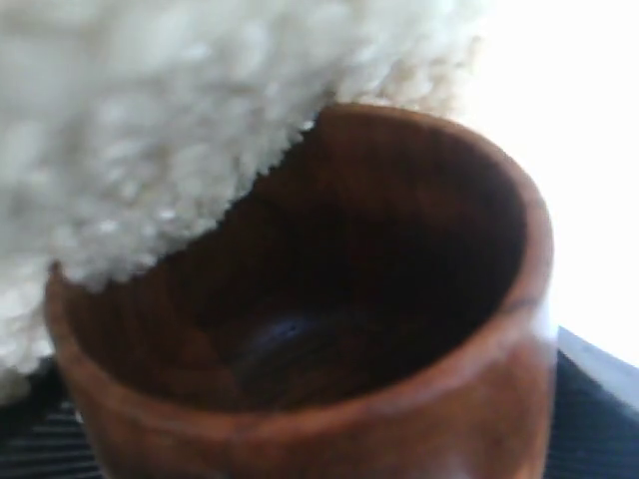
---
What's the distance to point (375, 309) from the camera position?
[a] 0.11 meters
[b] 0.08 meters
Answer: a
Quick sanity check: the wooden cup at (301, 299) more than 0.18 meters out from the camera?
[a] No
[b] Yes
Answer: a
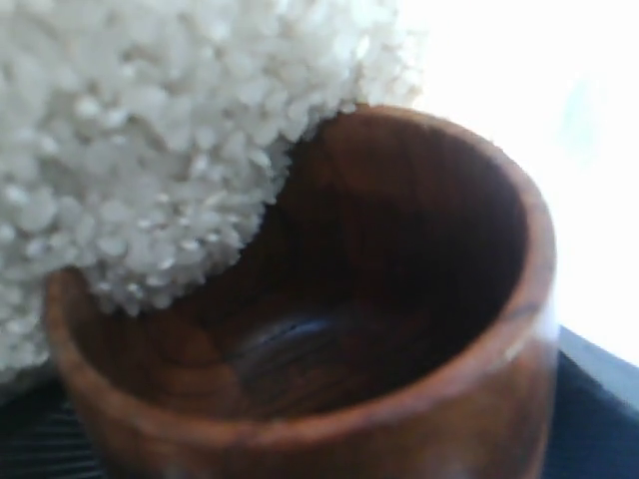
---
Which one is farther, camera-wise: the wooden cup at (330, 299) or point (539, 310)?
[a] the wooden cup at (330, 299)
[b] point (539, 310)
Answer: a
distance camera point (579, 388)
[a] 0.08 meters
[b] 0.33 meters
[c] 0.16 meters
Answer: a
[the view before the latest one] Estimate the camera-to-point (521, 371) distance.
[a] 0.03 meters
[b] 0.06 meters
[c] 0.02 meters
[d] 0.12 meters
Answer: b
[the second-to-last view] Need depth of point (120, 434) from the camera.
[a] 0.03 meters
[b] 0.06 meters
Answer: b
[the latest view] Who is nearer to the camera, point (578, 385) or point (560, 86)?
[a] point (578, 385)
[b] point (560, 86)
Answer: a
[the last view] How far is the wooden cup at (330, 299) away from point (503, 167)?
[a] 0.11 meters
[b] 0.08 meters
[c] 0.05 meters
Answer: c
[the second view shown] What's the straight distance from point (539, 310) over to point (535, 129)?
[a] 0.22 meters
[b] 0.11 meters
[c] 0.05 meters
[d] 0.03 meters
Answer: a
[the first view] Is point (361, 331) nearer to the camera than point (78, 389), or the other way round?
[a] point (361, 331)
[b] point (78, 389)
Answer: b
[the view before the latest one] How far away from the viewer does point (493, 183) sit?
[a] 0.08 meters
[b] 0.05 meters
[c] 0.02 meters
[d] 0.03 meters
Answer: a
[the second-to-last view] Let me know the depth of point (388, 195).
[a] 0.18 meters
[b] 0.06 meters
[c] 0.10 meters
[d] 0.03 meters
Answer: c
